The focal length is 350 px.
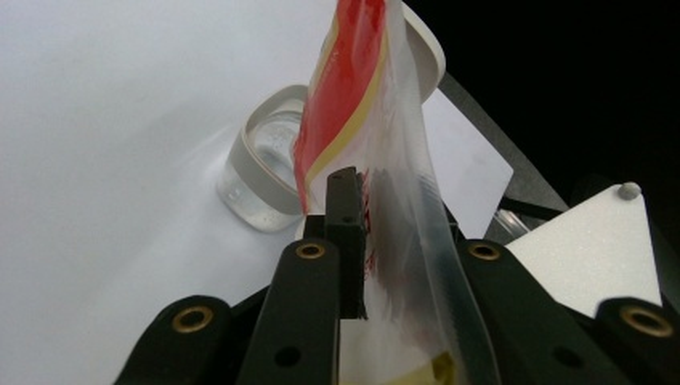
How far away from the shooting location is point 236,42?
34.8 centimetres

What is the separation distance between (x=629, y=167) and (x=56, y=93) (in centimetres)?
143.4

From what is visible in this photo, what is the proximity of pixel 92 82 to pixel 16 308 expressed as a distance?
0.564ft

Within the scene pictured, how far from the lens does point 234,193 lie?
0.265 metres

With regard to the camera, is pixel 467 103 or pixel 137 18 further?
pixel 467 103

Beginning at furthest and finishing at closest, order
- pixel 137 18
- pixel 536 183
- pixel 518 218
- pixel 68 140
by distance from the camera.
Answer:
pixel 536 183 > pixel 518 218 > pixel 137 18 > pixel 68 140

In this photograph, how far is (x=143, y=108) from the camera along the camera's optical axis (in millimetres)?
288

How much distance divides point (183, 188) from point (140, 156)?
41mm

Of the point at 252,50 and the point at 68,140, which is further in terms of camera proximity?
the point at 252,50

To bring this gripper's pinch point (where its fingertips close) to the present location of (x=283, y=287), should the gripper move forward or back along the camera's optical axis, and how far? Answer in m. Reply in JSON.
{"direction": "back", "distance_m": 0.047}

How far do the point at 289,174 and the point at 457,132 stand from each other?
0.802 ft

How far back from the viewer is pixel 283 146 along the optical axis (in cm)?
32.6

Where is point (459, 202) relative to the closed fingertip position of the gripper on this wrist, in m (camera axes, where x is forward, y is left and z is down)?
(0.305, -0.133, 0.010)

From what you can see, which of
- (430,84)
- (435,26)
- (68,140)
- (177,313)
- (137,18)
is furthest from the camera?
(435,26)

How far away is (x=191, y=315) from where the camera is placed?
6.2cm

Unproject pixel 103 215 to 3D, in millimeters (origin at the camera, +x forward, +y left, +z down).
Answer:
(251, 172, 17)

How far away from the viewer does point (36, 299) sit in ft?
0.725

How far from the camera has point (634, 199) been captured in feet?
0.379

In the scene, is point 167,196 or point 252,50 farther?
point 252,50

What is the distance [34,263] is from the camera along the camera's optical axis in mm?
226

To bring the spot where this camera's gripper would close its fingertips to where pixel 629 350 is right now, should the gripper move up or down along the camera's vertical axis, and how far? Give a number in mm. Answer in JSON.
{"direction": "down", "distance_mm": 23}

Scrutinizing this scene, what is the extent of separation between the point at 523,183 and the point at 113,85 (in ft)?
5.376

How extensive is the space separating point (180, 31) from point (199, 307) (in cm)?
33.8

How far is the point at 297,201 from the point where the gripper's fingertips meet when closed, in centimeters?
11.5

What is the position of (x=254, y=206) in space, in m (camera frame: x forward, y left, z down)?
(0.256, 0.063, 0.010)

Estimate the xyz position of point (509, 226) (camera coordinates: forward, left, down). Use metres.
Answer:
(1.442, -0.703, 0.142)

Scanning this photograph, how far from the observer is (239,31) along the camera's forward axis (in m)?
0.355
